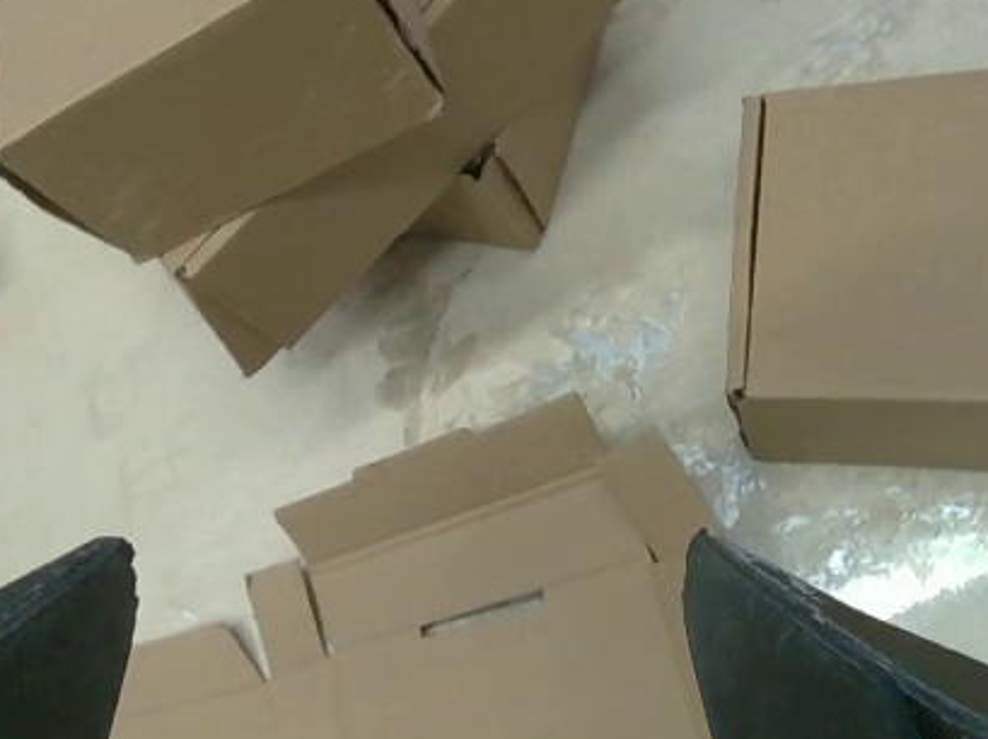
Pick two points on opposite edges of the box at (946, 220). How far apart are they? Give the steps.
Physical span: about 11.5 cm
Opposite edges: (946, 76), (946, 467)
Span in the image = 467 - 76 = 391 px
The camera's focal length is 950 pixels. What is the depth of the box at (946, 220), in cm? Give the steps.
Distance = focal length * physical span / span in the image = 950 * 11.5 / 391 = 27.9 cm
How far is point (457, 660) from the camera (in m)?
0.345
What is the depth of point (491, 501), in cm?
35.2
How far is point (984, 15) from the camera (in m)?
0.335
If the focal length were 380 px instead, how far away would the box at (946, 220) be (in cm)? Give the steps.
Distance = focal length * physical span / span in the image = 380 * 11.5 / 391 = 11.2 cm
